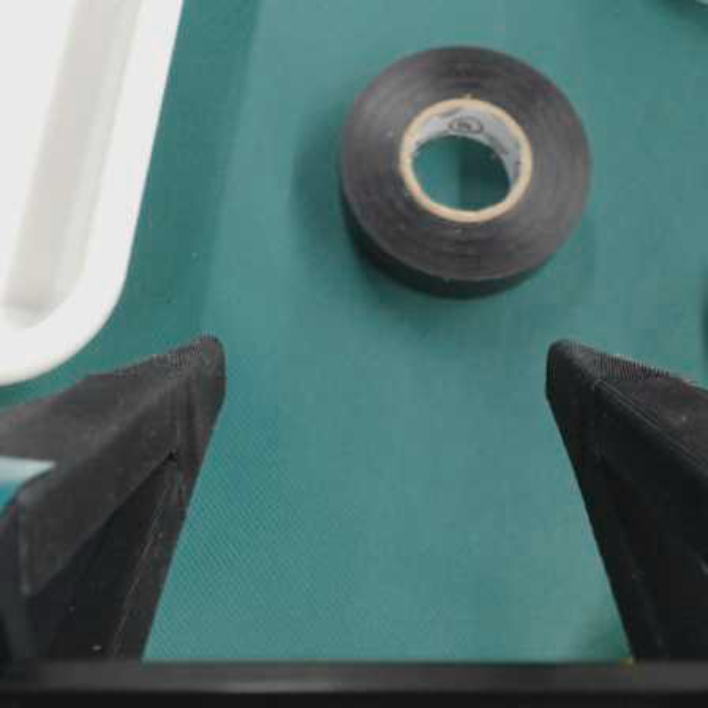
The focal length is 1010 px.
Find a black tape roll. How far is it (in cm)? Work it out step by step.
Position in the image: (482, 95)
Edge pixels: (340, 171), (588, 171)
Span in the image = 588 - 340 = 248 px
Actual span ~ 6.9 cm
Depth = focal length * actual span / span in the image = 1010 * 6.9 / 248 = 28.1 cm
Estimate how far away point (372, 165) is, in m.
0.276
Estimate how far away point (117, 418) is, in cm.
12.3
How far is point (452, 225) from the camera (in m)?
0.272
